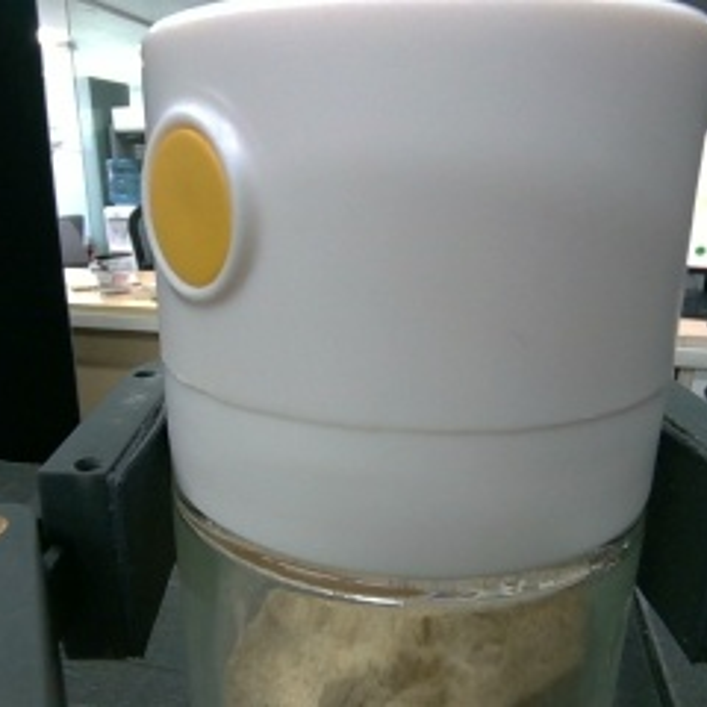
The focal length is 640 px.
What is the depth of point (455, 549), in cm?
6.3
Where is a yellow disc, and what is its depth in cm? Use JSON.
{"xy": [190, 207], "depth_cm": 6.0}
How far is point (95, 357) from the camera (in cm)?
155.9
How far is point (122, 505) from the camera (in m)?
0.072
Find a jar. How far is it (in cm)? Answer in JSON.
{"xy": [428, 296], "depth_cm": 5.5}
